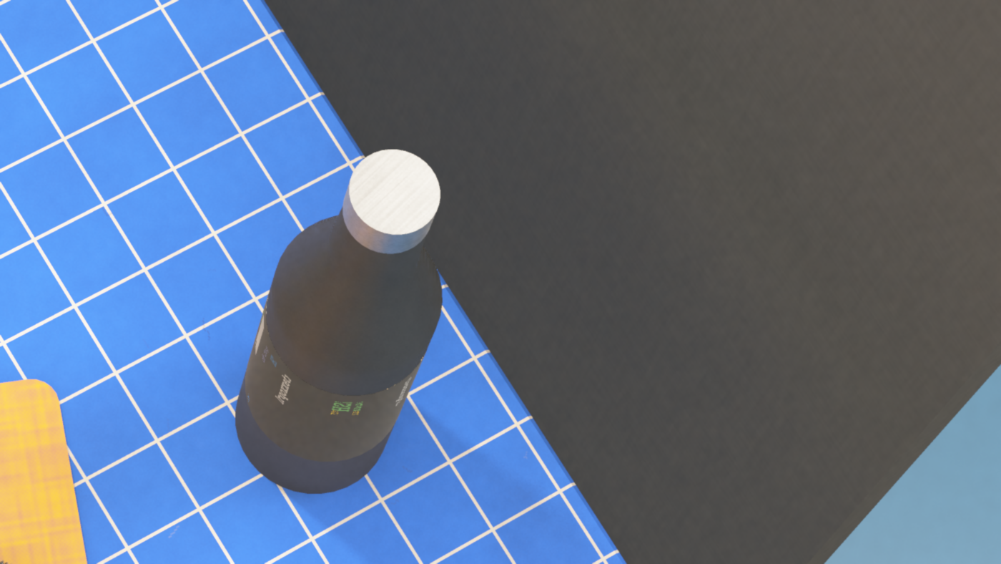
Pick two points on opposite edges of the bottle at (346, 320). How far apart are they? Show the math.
Actual size ≈ 5.8 cm
Edges: (269, 292), (426, 349)
Size in the image = √((426 - 269)² + (349 - 292)²) = 167 px
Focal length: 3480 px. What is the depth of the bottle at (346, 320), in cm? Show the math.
Depth = focal length × actual size / size in the image = 3480 × 5.8 / 167 = 120.9 cm
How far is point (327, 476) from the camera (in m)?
1.315
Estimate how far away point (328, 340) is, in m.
1.198
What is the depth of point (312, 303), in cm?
119.2
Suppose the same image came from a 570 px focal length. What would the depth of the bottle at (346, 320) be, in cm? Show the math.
Depth = focal length × actual size / size in the image = 570 × 5.8 / 167 = 19.8 cm
